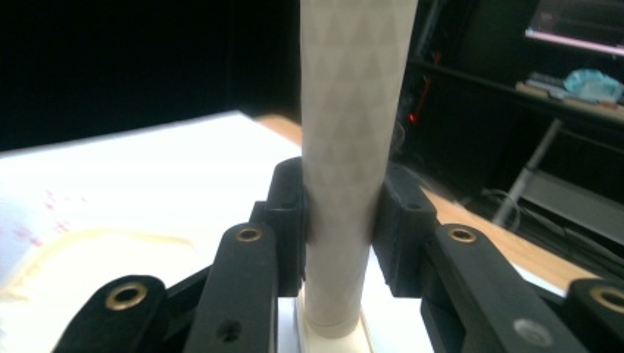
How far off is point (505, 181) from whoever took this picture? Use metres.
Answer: 1.503
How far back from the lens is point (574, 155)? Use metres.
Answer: 1.285
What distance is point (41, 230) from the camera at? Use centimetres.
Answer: 26.9
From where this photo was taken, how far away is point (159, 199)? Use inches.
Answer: 13.0
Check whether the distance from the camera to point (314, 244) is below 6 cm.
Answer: no
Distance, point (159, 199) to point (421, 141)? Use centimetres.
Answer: 182.2
